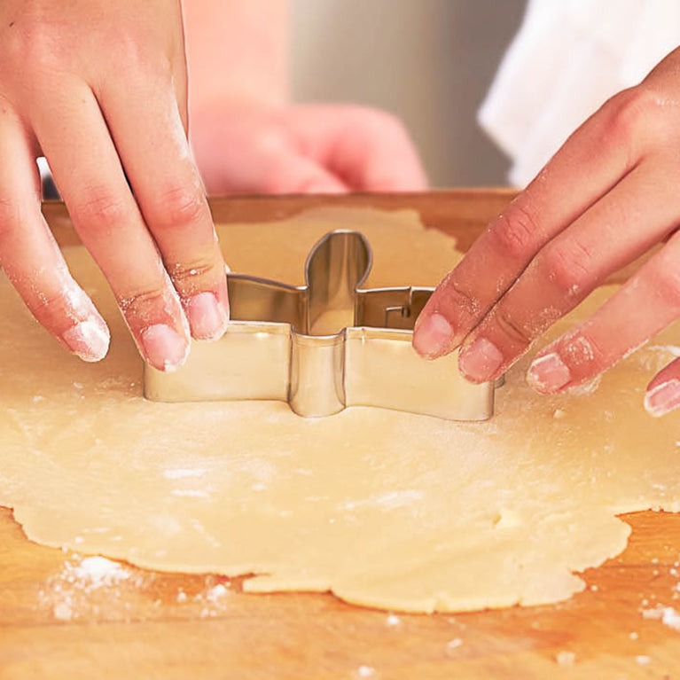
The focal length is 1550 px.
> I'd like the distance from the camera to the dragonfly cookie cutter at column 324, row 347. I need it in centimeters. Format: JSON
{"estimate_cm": 42}
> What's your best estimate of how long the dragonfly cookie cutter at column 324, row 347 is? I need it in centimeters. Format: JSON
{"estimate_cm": 10}
